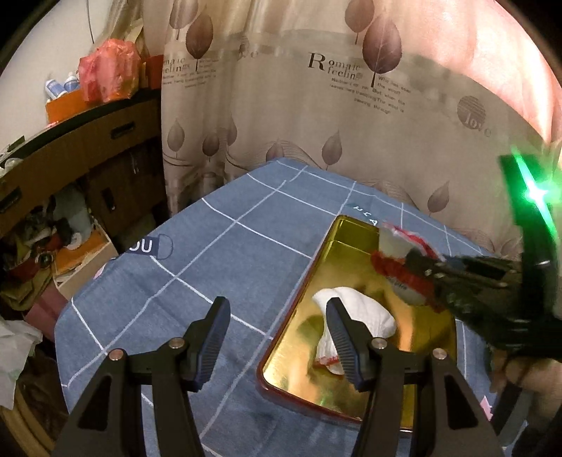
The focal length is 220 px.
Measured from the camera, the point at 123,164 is 54 centimeters away.
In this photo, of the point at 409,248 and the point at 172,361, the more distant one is the point at 409,248.
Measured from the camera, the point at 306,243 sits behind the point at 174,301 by 10 centimeters.
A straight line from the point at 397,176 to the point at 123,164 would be 79 centimeters long.
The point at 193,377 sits 6 centimeters from the camera.
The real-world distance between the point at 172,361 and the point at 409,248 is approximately 20 centimeters.
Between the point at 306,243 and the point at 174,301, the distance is 19 centimeters.
